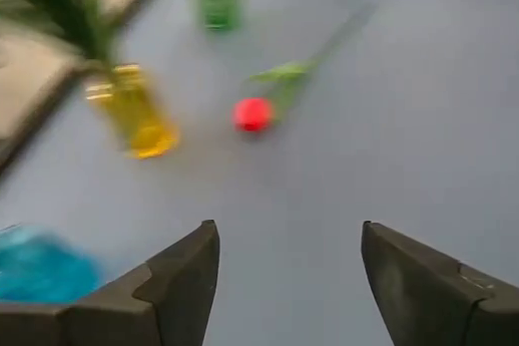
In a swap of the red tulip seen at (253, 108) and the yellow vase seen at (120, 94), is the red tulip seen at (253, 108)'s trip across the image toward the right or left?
left
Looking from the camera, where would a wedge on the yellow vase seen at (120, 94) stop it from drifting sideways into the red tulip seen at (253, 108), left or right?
right
